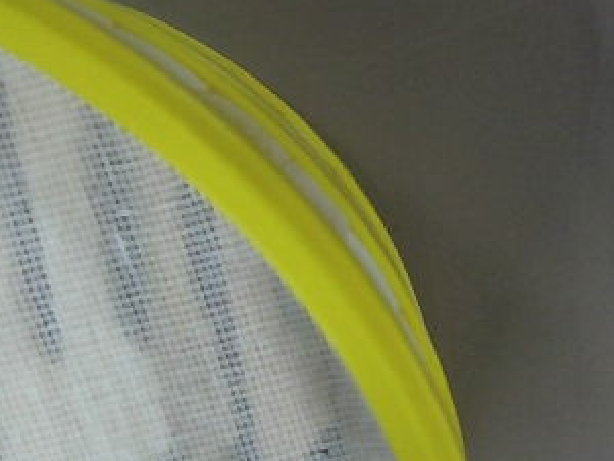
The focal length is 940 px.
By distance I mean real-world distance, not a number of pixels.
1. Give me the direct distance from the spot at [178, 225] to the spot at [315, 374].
33 millimetres.
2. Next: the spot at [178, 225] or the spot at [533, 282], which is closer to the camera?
The spot at [178, 225].
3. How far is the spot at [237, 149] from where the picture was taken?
104 millimetres.
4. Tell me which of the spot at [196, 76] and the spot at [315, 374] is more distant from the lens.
The spot at [315, 374].
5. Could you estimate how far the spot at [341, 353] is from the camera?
110 millimetres.
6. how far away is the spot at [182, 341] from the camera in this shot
159 millimetres.
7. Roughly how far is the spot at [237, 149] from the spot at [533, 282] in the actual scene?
148 millimetres.
